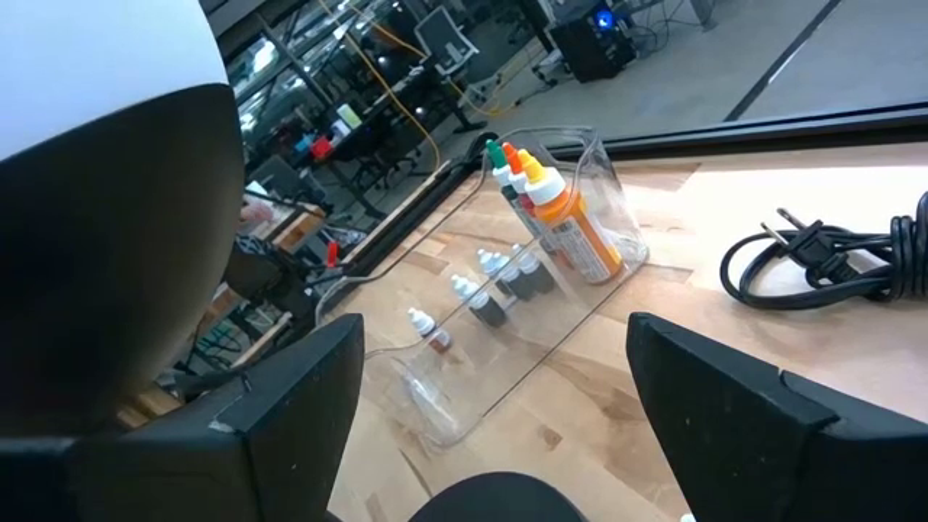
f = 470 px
> gripper to the small bottle at (532, 268): go left or go right?
right
> How far in front of the tool tip does the small bottle at (532, 268) sit along the tool axis, ignoring sideways offset (cm)?
26 cm
